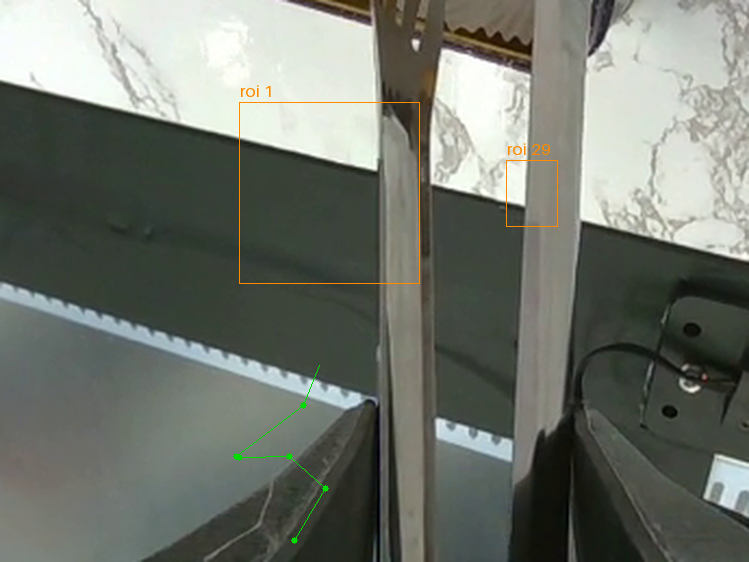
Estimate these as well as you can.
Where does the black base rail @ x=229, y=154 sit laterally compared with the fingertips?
Left 4.0 inches.

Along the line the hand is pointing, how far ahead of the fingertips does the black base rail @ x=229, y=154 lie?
7.7 inches.

